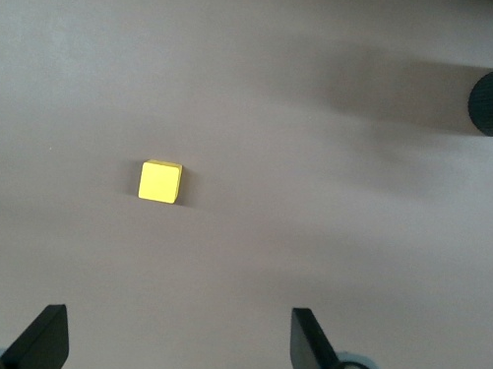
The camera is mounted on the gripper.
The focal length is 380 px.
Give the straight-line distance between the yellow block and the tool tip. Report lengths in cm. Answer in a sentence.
Distance is 35.9 centimetres.
